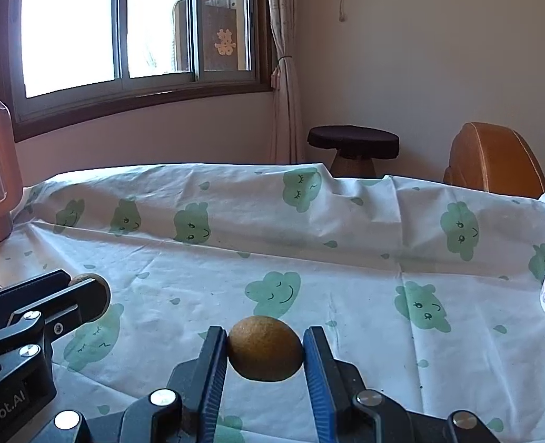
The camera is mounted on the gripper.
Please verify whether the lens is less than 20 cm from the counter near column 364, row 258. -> No
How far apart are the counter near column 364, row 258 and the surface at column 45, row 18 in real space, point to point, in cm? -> 145.1
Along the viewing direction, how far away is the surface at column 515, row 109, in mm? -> 1660
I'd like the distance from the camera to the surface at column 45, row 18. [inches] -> 34.3
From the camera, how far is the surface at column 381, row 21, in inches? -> 75.4
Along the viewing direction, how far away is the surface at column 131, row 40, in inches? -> 50.9
